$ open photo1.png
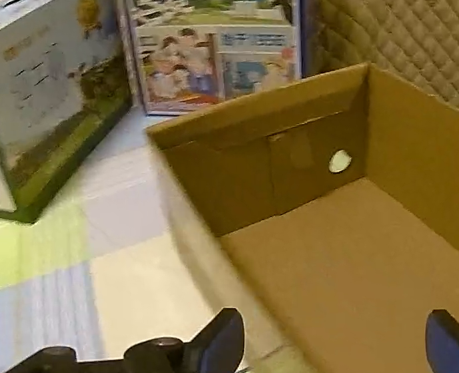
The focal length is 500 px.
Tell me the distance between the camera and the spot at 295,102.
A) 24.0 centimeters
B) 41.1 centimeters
B) 41.1 centimeters
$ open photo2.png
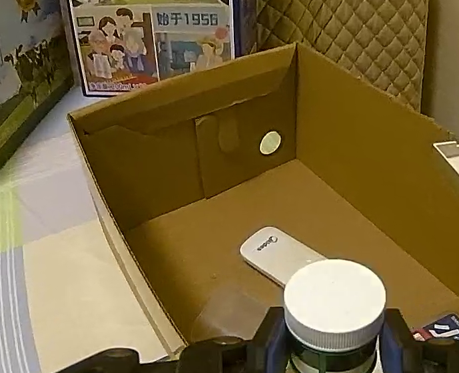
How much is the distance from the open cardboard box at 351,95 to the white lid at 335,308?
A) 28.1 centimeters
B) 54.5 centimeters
A) 28.1 centimeters
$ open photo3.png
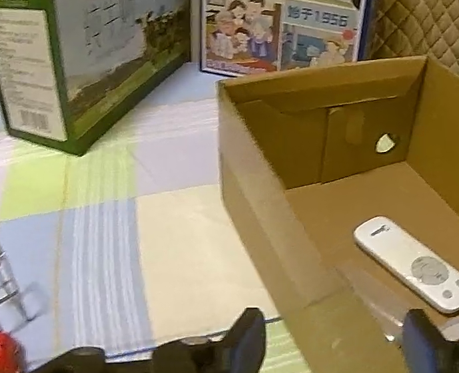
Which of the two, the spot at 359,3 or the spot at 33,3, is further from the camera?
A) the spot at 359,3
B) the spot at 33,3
A) the spot at 359,3
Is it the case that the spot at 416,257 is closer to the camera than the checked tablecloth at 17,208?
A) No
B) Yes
B) Yes
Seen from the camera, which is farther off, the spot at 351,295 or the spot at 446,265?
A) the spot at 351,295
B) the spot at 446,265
B) the spot at 446,265
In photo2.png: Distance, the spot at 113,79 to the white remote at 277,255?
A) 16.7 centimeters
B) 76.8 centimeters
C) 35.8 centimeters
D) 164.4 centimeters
C) 35.8 centimeters
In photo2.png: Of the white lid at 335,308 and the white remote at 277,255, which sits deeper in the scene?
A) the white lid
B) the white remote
B) the white remote
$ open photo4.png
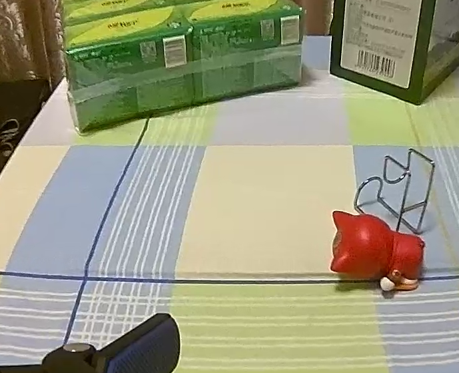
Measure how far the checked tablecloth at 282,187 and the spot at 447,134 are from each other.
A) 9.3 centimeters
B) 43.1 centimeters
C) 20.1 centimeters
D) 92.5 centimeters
C) 20.1 centimeters
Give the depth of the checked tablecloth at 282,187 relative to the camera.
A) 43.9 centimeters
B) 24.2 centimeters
A) 43.9 centimeters
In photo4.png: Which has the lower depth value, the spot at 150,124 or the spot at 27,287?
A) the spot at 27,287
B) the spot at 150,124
A) the spot at 27,287
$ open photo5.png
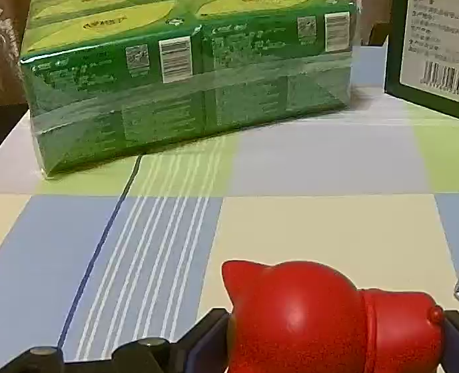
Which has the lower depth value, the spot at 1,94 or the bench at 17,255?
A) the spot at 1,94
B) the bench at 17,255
B) the bench at 17,255
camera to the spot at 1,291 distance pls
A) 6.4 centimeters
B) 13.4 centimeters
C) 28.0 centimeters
C) 28.0 centimeters
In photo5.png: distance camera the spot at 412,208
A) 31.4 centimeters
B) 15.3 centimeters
A) 31.4 centimeters
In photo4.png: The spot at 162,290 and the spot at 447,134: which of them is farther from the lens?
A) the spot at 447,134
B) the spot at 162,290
A) the spot at 447,134
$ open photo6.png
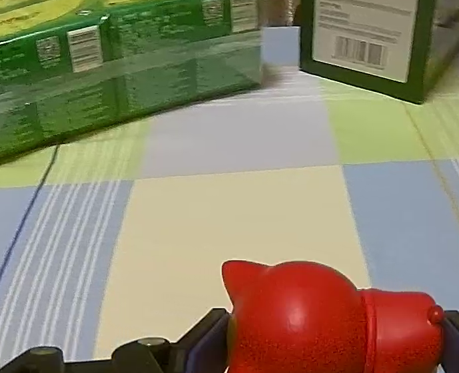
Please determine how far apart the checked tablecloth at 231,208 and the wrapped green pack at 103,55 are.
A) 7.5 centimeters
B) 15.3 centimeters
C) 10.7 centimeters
B) 15.3 centimeters
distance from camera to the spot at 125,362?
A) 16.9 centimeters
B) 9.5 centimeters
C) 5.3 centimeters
B) 9.5 centimeters
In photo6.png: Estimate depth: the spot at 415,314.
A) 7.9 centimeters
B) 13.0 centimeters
B) 13.0 centimeters
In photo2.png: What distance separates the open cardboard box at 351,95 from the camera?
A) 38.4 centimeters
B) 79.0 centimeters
A) 38.4 centimeters
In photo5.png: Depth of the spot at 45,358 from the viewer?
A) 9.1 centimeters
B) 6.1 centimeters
A) 9.1 centimeters
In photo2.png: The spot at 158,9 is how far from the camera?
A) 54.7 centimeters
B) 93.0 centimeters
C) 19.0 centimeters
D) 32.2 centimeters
A) 54.7 centimeters
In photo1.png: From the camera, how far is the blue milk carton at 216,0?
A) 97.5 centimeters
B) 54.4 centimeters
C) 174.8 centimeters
B) 54.4 centimeters
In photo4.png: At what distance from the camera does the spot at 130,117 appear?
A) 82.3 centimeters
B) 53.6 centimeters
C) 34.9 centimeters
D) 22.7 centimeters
B) 53.6 centimeters
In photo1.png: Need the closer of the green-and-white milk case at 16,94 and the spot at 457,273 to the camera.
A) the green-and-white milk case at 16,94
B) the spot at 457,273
B) the spot at 457,273
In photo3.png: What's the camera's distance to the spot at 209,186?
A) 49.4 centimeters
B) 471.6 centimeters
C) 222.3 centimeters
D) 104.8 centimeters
A) 49.4 centimeters
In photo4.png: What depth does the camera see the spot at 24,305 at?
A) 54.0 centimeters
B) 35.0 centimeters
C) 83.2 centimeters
B) 35.0 centimeters
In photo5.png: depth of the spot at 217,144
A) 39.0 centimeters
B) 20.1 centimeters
A) 39.0 centimeters
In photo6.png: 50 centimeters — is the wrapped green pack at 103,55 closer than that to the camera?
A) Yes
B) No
A) Yes
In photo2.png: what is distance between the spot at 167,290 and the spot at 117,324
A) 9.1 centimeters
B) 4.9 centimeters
B) 4.9 centimeters
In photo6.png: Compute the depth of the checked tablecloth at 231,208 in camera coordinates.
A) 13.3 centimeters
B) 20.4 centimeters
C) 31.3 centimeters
C) 31.3 centimeters
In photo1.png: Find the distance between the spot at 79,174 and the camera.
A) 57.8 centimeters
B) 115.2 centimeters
A) 57.8 centimeters
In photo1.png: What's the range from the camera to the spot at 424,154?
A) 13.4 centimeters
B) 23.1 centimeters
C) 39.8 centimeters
C) 39.8 centimeters
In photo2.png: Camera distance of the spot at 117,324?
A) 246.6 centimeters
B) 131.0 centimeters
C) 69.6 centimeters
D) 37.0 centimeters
D) 37.0 centimeters
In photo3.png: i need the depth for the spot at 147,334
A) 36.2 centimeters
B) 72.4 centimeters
A) 36.2 centimeters
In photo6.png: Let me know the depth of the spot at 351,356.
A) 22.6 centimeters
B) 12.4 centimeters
B) 12.4 centimeters
